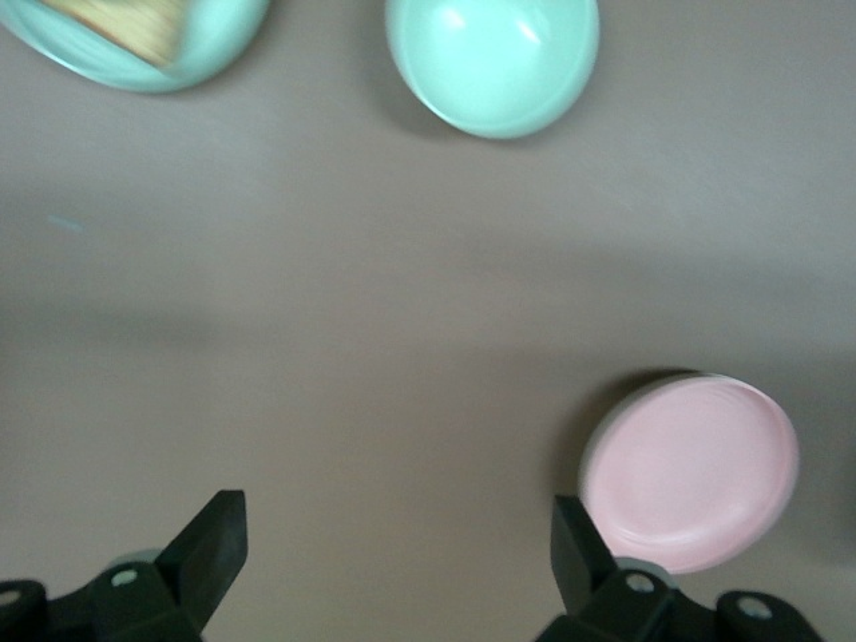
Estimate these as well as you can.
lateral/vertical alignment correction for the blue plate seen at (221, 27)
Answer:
Left: 5.7 inches, up: 10.3 inches
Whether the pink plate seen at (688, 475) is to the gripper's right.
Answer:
Yes
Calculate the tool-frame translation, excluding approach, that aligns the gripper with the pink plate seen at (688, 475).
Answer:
Right: 9.8 inches, down: 4.1 inches
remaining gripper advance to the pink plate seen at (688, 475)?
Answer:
~12.1 inches
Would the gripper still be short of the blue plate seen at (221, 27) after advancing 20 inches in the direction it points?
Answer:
No
